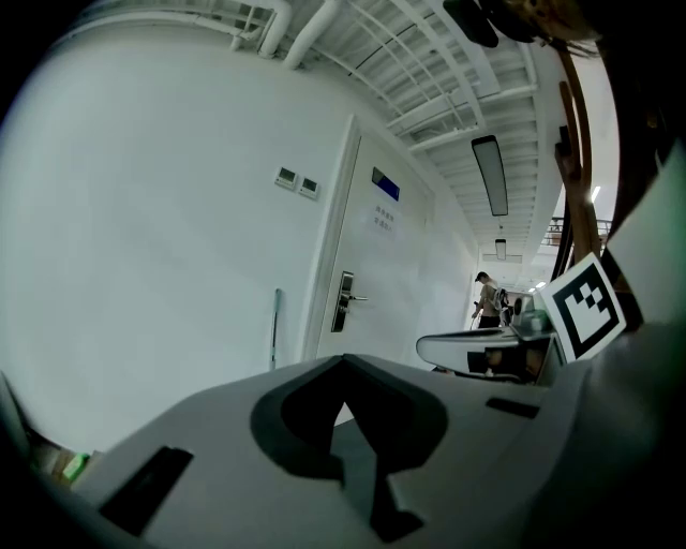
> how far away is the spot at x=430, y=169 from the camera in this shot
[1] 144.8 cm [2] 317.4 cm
1
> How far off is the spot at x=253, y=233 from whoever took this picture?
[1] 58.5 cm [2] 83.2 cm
1
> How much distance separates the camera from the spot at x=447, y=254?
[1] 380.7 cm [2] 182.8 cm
2
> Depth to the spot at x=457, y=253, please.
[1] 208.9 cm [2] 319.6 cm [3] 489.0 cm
1
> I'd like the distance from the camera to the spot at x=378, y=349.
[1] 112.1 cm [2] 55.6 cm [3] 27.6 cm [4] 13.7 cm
1
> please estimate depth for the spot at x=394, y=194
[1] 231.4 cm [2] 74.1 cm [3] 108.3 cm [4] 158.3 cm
3
